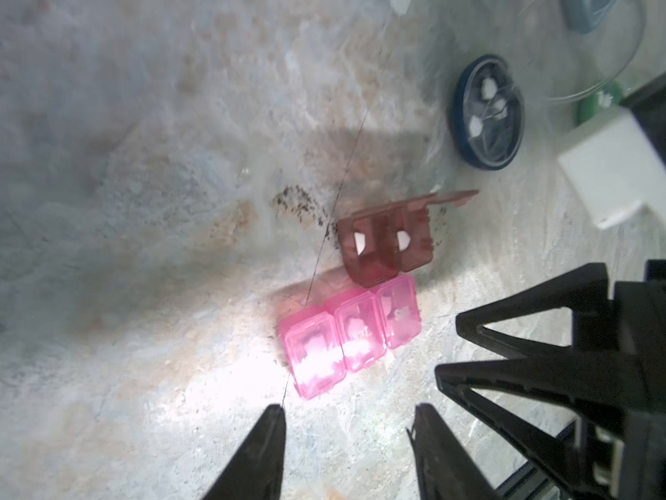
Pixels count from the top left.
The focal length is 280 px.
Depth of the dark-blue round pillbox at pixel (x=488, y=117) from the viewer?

8.1 in

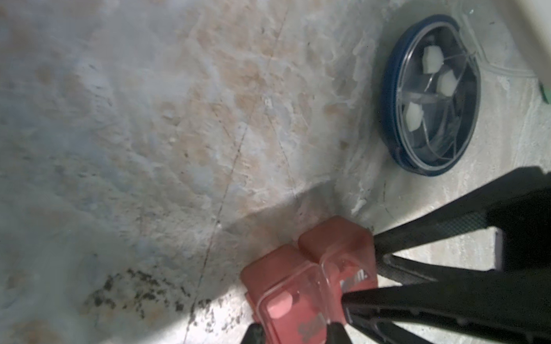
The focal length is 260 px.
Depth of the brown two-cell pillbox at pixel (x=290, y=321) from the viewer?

4.1 in

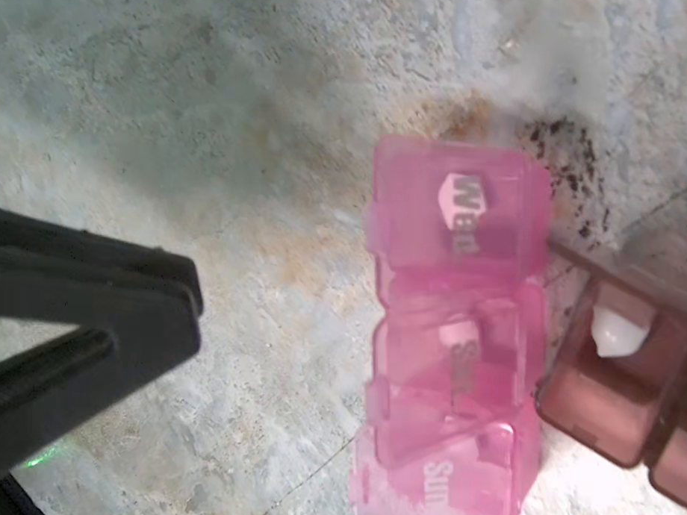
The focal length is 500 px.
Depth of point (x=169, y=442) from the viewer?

9.4 in

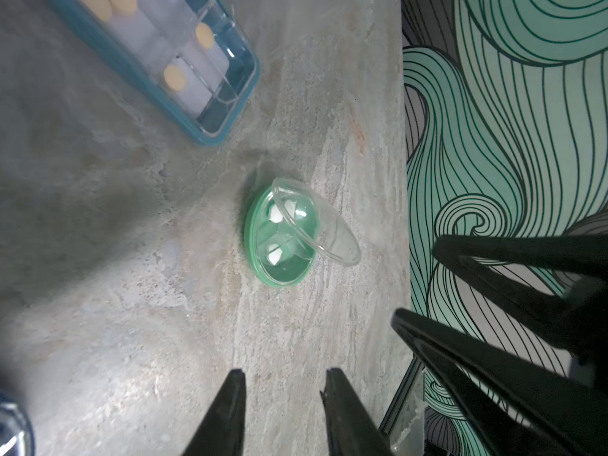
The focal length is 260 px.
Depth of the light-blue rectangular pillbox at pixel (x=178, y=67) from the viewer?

5.2 in

